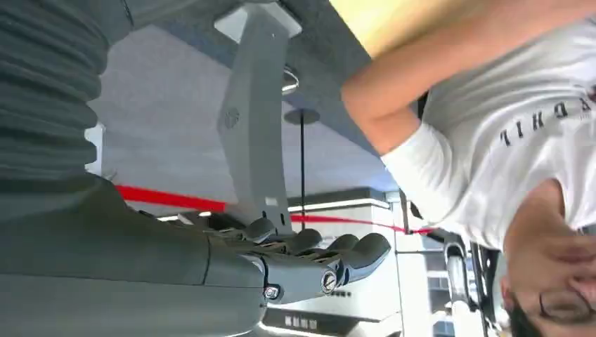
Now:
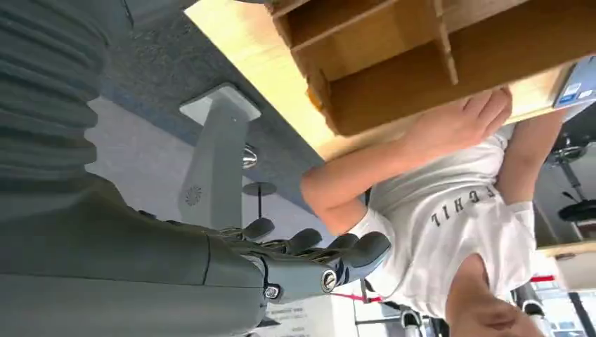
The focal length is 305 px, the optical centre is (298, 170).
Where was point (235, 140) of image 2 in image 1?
[274, 61]
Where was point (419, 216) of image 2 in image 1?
[484, 133]
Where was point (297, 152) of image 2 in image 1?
[342, 75]
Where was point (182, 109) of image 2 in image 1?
[217, 25]
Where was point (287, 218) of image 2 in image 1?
[330, 150]
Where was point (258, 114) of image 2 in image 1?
[298, 28]
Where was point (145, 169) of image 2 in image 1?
[187, 96]
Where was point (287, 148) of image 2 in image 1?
[330, 70]
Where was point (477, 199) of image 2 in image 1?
[564, 114]
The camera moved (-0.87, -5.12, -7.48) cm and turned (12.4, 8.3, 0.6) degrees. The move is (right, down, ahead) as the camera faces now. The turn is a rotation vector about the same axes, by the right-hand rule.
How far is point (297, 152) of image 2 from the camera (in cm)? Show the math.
In image 1: (342, 75)
Lens distortion: small
With the camera's turn undone = (342, 75) rotated by (-12.4, -8.3, -0.6) degrees = (296, 144)
Disparity in y = 144 - 152 = -8 px, too small to triangulate
Depth: about 214.0 cm
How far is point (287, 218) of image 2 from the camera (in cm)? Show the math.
In image 1: (330, 150)
Lens distortion: small
With the camera's turn undone = (330, 150) rotated by (-12.4, -8.3, -0.6) degrees = (286, 216)
Disparity in y = 216 - 218 = -2 px, too small to triangulate
Depth: about 356.1 cm
